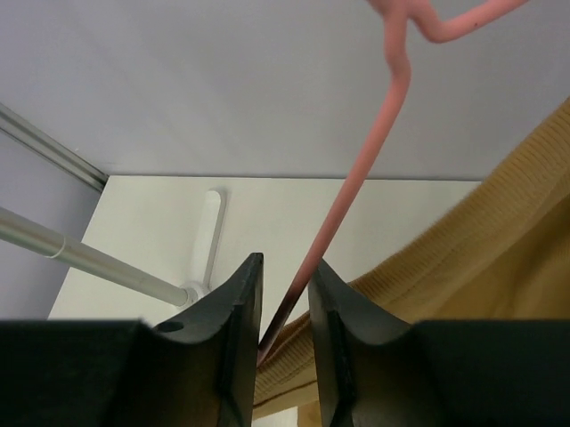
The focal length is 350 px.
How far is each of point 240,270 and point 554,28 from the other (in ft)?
1.040

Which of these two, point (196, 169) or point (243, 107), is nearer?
point (243, 107)

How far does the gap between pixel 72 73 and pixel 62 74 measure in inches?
0.67

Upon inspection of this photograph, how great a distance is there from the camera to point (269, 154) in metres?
0.524

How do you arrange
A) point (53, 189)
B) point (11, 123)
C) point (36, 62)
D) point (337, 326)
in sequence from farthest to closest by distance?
point (53, 189) > point (11, 123) > point (36, 62) > point (337, 326)

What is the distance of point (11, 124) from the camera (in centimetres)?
54.9

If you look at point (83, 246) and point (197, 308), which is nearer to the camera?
point (197, 308)

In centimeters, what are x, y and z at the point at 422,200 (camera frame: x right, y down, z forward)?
(19.1, -2.4, 49.6)

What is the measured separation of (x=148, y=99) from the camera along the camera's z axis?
0.448 meters

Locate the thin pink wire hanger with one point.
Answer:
(356,178)

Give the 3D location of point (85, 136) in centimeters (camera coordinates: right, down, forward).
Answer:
(-33.9, -13.5, 57.5)

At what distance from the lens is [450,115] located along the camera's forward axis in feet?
1.245

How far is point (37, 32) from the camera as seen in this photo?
14.72 inches

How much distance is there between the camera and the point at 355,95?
37.7 centimetres

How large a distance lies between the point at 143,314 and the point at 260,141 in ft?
1.064

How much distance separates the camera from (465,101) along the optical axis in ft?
1.168

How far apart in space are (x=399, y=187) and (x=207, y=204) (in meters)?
0.307

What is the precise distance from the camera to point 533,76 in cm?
31.3
